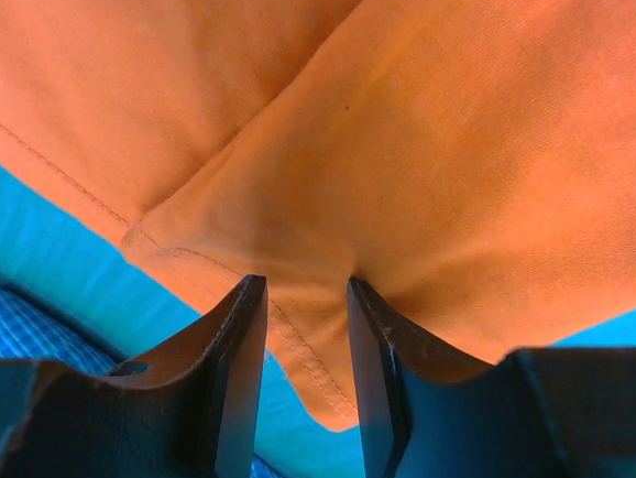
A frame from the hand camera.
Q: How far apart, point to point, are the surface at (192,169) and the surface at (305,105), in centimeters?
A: about 5.0 centimeters
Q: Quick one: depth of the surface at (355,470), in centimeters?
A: about 25.6 centimeters
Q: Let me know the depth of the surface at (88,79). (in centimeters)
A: about 13.3 centimeters
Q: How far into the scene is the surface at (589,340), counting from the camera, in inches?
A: about 5.5 inches
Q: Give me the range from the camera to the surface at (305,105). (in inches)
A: about 4.4 inches
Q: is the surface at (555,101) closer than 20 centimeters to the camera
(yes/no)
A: yes
